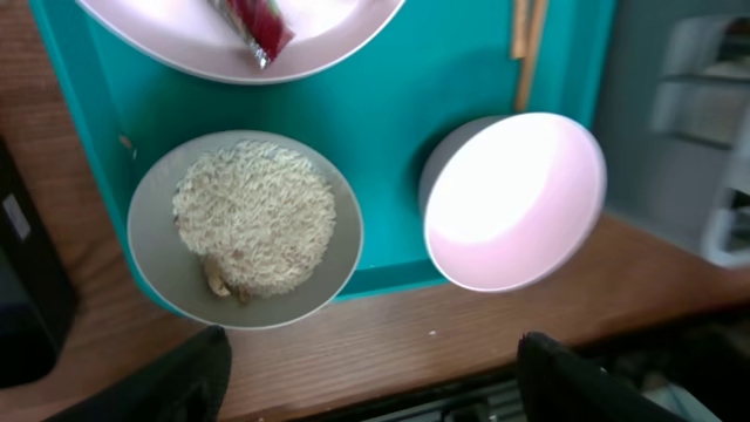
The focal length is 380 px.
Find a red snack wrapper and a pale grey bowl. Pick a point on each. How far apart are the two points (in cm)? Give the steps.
Red snack wrapper: at (253, 18), depth ≈ 16.8 cm
Pale grey bowl: at (168, 264), depth ≈ 21.5 cm
Difference in the image plane ≈ 13.2 cm
Depth difference = 21.5 - 16.8 = 4.7 cm
Straight-line distance = √(difference in the image plane² + depth difference²) = √(13.2² + 4.7²) = 14.0 cm
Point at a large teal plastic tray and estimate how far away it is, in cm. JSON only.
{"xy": [428, 80], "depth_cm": 23.2}
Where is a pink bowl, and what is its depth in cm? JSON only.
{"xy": [513, 181], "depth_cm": 26.1}
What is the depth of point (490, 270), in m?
0.27
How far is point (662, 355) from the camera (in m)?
0.37
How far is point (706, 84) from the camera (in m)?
0.19
